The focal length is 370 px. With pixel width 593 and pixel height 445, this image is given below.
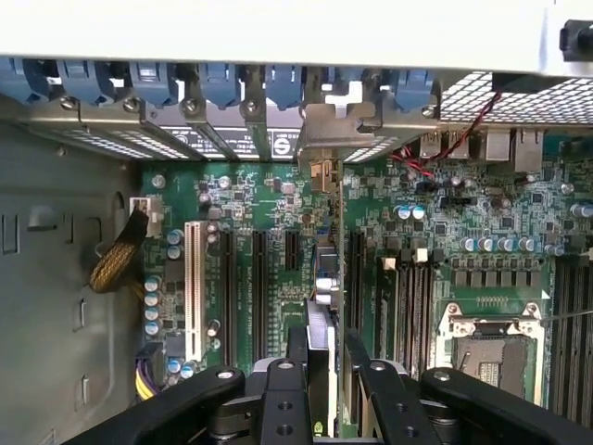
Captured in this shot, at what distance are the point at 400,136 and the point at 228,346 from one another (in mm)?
169

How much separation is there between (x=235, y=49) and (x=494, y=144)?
0.600 feet

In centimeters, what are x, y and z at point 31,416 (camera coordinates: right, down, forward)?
(-10.3, 7.4, 14.1)

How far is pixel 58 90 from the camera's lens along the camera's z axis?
4.67 inches

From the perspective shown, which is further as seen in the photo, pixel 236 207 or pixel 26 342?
pixel 236 207

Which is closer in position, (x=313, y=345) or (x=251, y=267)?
(x=313, y=345)

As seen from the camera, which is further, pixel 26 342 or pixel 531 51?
pixel 26 342

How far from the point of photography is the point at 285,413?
8.1 centimetres

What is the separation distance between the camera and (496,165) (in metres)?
0.227

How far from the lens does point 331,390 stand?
5.09 inches

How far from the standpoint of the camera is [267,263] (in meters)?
0.234

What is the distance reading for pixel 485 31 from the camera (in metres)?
0.084

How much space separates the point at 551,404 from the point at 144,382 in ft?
0.882

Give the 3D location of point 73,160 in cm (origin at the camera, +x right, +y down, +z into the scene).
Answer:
(-10.2, -3.0, 16.6)

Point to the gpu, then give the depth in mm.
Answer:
[324, 306], 153 mm

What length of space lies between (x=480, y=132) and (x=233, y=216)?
6.24 inches

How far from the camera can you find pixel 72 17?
0.255 ft

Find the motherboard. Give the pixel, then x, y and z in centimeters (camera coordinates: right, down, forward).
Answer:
(258, 241), at (-2.3, 0.9, 22.5)

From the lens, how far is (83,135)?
14.3 centimetres
